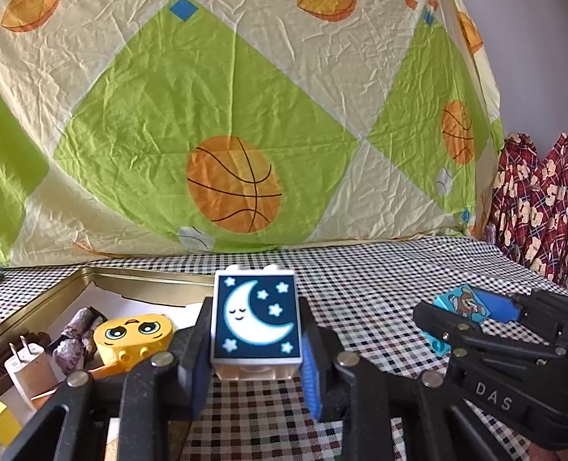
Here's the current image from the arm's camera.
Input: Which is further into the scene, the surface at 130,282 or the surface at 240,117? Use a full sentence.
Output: Of the surface at 130,282 and the surface at 240,117, the one sitting further away is the surface at 240,117.
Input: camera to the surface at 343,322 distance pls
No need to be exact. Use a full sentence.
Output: The image puts the surface at 343,322 at a depth of 31 centimetres.
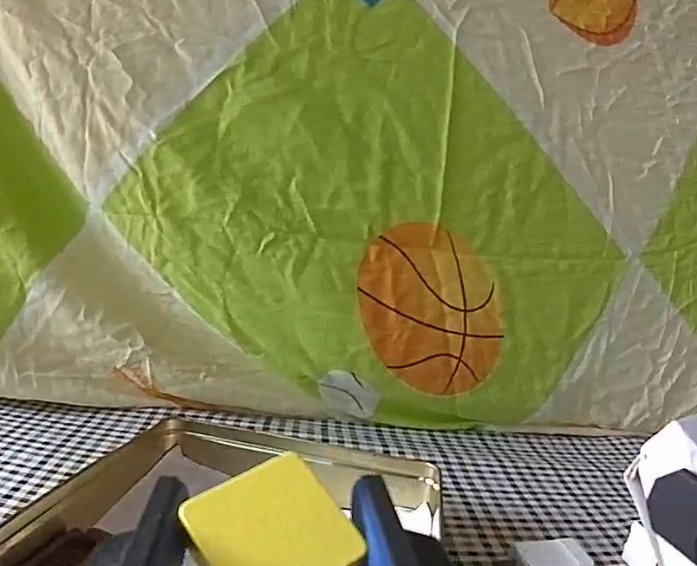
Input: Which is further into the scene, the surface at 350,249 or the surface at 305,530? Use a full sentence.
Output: Of the surface at 350,249 and the surface at 305,530, the one sitting further away is the surface at 350,249.
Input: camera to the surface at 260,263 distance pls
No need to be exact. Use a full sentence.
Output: The image puts the surface at 260,263 at a depth of 46 centimetres.
